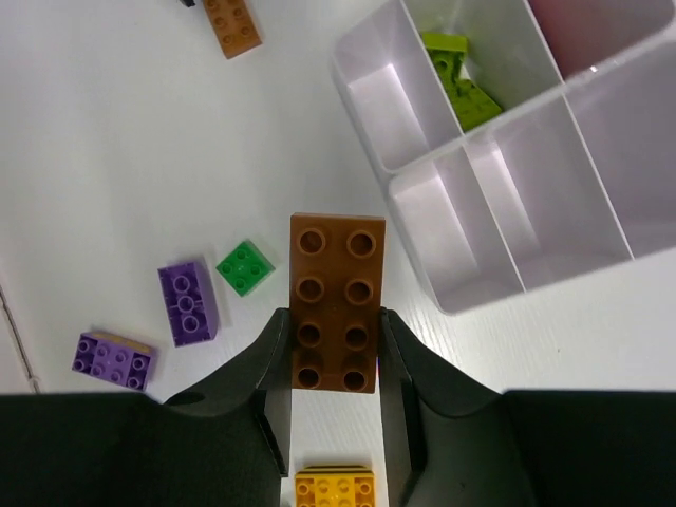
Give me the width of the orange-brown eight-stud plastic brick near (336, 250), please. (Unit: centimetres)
2.9
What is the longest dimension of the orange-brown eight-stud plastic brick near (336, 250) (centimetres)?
5.8
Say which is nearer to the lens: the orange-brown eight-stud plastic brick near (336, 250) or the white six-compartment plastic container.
orange-brown eight-stud plastic brick
